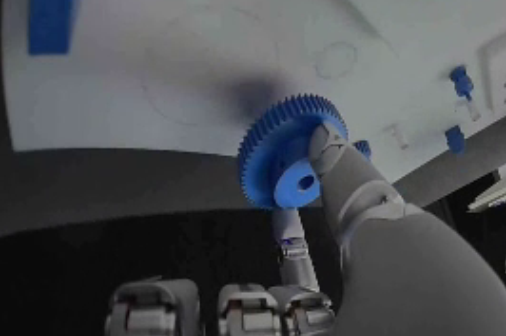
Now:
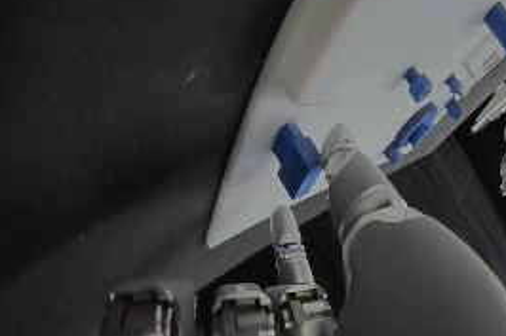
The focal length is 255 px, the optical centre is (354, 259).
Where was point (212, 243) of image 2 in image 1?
[29, 150]
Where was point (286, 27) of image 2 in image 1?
out of view
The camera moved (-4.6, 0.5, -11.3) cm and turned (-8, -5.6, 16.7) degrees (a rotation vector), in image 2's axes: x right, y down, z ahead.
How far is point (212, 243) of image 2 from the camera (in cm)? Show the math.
Same point in image 1: (29, 150)
Lens distortion: too large to triangulate
Depth: about 17.9 cm
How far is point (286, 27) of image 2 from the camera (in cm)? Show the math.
Same point in image 1: out of view, so can't triangulate
Depth: about 8.1 cm
